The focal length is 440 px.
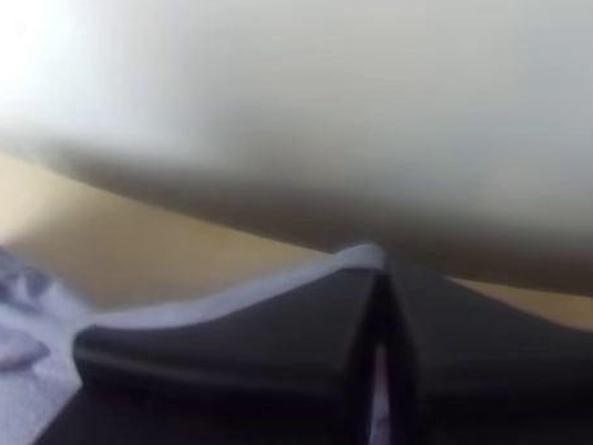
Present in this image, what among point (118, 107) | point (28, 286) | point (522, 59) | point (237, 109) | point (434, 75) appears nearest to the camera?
point (522, 59)

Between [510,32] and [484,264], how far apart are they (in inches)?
10.35

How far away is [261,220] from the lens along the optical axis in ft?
1.85

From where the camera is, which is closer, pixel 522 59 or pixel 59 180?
pixel 522 59

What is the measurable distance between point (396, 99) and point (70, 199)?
0.37 meters

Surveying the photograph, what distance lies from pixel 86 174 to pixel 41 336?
50.8 cm

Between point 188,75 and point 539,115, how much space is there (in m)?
0.33

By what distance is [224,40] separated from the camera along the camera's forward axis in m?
0.37

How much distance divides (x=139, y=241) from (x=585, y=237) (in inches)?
16.22

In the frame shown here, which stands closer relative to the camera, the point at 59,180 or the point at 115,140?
the point at 59,180

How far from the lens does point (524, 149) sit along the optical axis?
31.3 cm

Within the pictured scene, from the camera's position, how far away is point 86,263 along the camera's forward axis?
388 millimetres

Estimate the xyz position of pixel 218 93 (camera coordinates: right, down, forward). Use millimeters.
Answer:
(-82, -127, 428)

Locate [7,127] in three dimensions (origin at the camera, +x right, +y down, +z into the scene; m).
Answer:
(-0.695, -0.182, 0.862)

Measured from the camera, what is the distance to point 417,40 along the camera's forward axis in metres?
0.29

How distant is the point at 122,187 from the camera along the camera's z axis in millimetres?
714

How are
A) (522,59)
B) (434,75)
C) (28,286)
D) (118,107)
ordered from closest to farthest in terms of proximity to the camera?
(522,59) < (434,75) < (28,286) < (118,107)

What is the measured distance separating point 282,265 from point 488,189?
0.621ft

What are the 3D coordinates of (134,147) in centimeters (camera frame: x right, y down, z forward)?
(-23.3, -9.8, 59.3)

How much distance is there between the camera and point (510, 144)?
31.7cm

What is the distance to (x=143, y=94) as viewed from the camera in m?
0.49

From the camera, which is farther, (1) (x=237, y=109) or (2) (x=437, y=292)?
(1) (x=237, y=109)

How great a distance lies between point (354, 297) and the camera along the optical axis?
7.3cm
